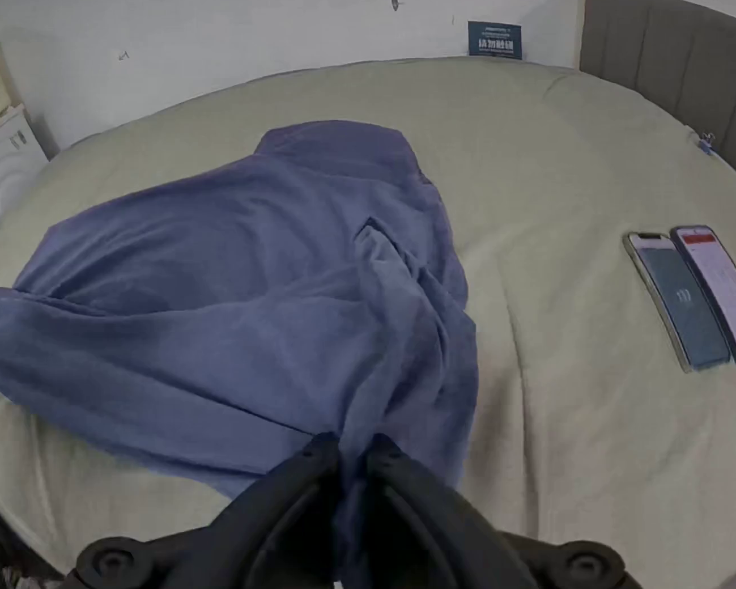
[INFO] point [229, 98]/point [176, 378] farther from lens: point [229, 98]
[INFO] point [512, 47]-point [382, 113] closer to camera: point [382, 113]
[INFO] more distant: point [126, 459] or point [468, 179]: point [468, 179]
